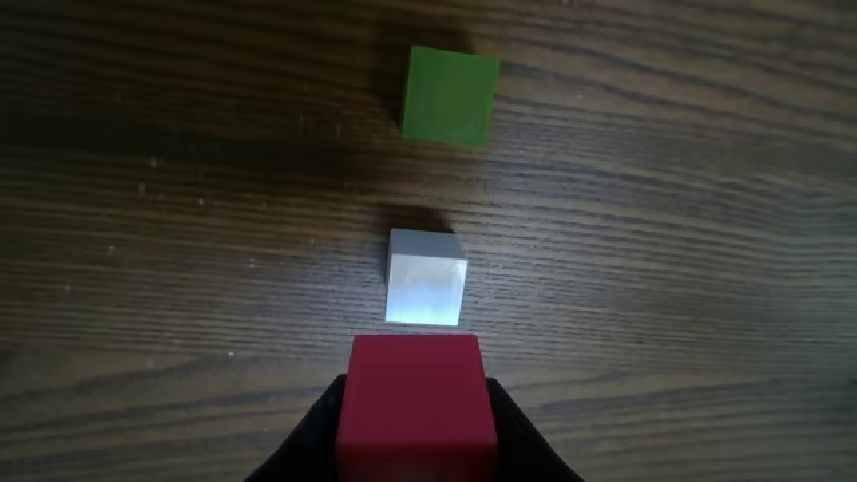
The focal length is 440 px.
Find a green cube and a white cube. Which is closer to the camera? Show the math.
Green cube: pixel (450, 93), depth ≈ 12.5 cm
White cube: pixel (427, 279), depth ≈ 14.7 cm
Depths: 12.5 < 14.7
Answer: green cube
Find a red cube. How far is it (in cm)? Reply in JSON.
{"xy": [417, 400], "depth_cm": 7.6}
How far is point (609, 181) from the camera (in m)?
0.167
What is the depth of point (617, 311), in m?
0.187
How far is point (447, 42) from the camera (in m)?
0.145
